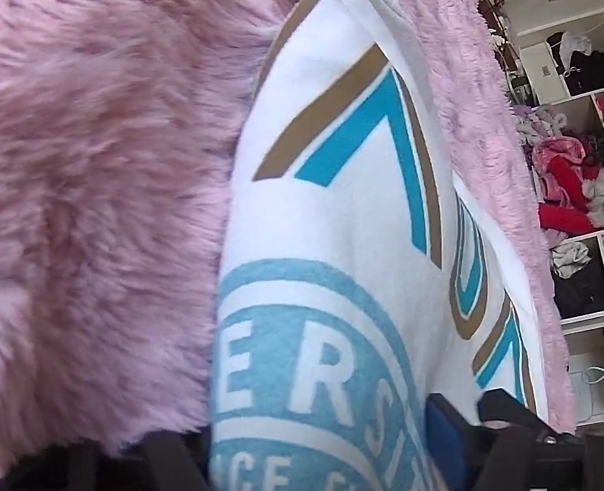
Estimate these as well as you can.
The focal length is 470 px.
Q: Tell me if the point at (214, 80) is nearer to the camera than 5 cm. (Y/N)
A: N
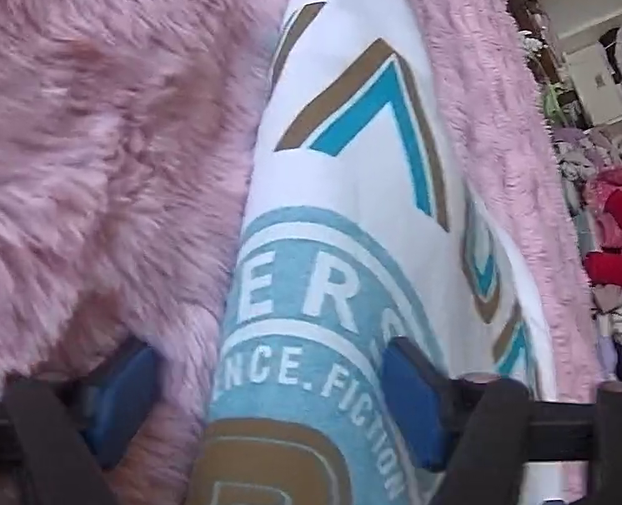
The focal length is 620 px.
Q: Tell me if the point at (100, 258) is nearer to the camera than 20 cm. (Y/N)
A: Y
